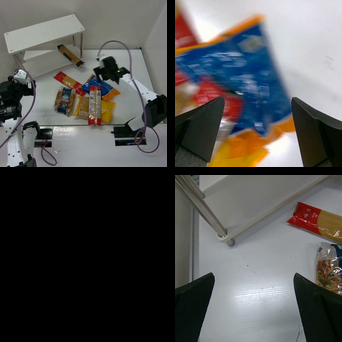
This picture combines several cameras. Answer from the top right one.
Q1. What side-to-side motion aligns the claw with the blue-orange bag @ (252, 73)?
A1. left: 1.2cm

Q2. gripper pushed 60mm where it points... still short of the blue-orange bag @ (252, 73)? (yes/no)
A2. yes

